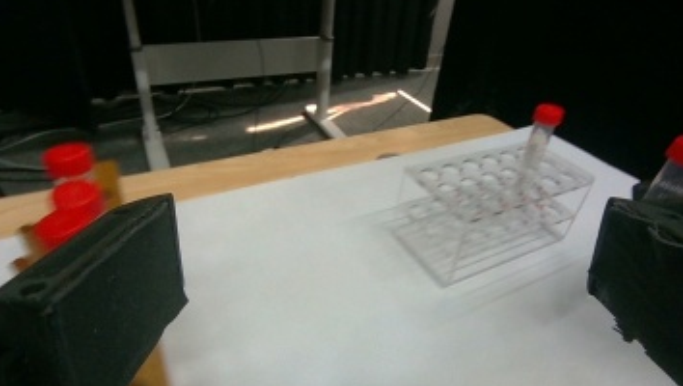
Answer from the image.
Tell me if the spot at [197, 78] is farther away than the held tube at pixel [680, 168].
Yes
